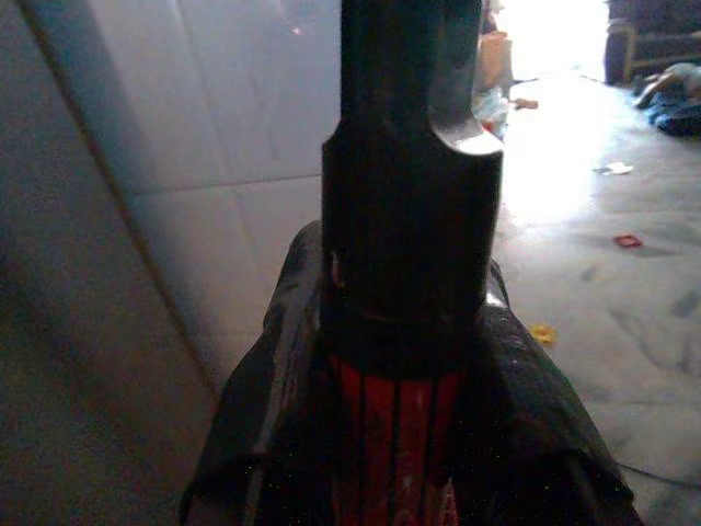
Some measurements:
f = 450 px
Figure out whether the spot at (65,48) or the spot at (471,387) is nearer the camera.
It's the spot at (471,387).
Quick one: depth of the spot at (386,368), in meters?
Depth: 0.061 meters.
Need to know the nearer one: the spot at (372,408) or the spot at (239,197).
The spot at (372,408) is nearer.
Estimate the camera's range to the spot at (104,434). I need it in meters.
Around 0.437 meters.
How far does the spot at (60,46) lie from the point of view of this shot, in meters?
The spot at (60,46) sits about 0.502 meters away.
